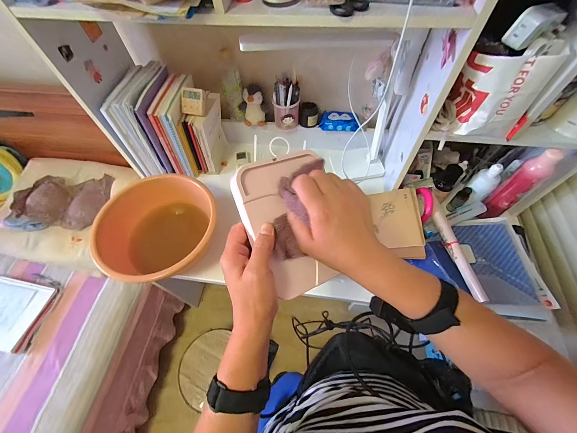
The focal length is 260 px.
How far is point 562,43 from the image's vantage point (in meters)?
0.44

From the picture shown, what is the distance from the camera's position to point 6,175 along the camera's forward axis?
45.15 inches

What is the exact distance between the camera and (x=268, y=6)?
0.44m

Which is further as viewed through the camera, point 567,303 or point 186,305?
point 186,305

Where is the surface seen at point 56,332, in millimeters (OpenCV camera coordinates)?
(-810, 404, 897)

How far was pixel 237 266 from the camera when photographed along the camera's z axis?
0.28 meters

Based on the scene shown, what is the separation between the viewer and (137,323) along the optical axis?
101.5 cm

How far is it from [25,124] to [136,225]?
902 mm

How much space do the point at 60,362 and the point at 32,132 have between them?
0.96m

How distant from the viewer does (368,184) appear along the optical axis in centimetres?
91.6

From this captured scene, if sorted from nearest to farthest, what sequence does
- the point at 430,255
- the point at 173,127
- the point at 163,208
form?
the point at 430,255
the point at 173,127
the point at 163,208

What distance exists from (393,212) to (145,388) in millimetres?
1222

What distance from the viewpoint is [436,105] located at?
20.41 inches

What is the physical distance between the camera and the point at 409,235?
0.64 meters

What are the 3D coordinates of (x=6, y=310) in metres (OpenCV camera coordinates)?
(-0.982, 0.326, 0.894)

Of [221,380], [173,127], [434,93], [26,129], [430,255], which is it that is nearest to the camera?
[221,380]

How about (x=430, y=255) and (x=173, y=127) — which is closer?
(x=430, y=255)

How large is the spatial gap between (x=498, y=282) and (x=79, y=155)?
5.277 ft

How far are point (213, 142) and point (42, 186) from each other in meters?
0.75

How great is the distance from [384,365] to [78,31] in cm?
95.8

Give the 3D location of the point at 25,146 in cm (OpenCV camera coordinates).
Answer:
(-120.1, -32.3, 117.6)

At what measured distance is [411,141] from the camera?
0.63m

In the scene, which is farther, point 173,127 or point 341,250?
point 173,127
